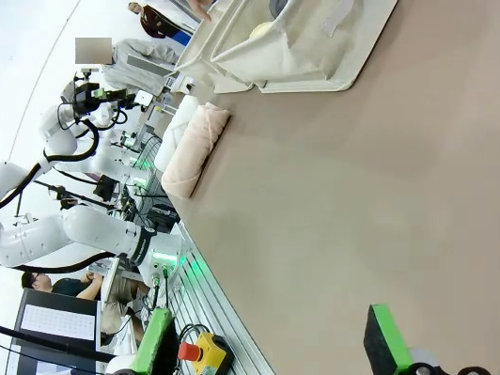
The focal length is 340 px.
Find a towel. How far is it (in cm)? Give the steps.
Location: (180, 178)
Edges: (172, 195), (215, 106)
Span in pixels = √((215 - 172)² + (195 - 106)²) = 99 px
Physical span ≈ 21.6 cm
Depth = focal length × physical span / span in pixels = 340 × 21.6 / 99 = 74.2 cm
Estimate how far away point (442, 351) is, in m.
0.21
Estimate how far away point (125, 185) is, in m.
2.03
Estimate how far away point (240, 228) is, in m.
0.51
